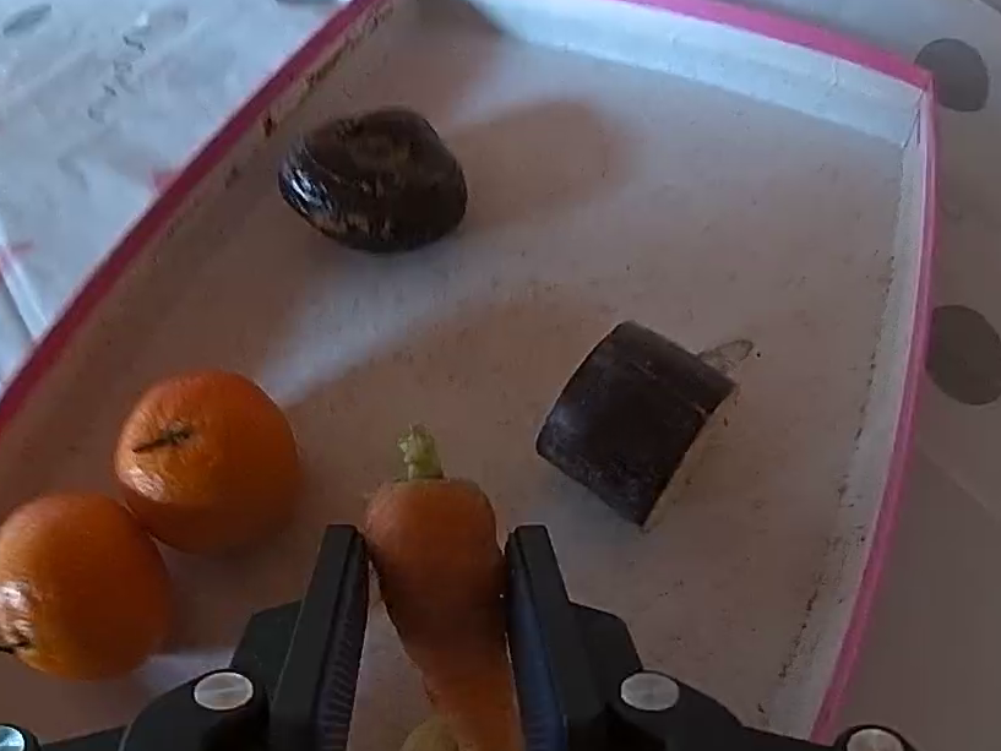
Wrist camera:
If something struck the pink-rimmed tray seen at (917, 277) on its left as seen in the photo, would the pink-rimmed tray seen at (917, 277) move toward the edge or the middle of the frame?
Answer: the edge
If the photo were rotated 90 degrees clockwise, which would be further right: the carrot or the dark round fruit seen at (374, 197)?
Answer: the dark round fruit
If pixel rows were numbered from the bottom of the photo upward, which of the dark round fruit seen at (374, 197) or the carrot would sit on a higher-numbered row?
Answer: the dark round fruit
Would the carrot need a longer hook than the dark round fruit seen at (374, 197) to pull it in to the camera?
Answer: no
